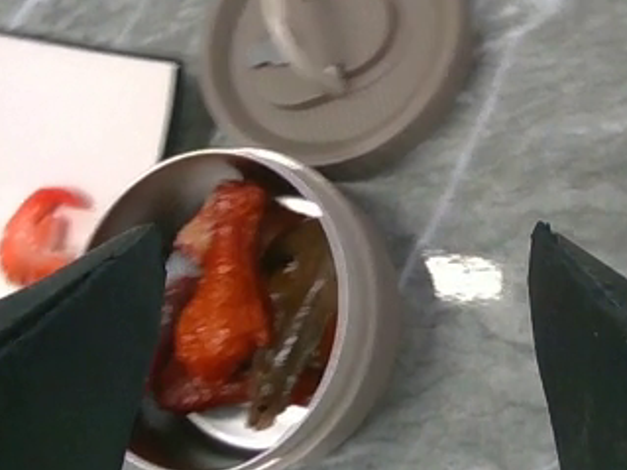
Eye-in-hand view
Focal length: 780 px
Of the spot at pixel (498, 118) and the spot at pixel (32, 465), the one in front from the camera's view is the spot at pixel (32, 465).
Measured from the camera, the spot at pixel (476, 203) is 29cm away.
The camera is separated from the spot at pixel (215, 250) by 27cm.
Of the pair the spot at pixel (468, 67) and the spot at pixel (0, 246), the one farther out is the spot at pixel (0, 246).
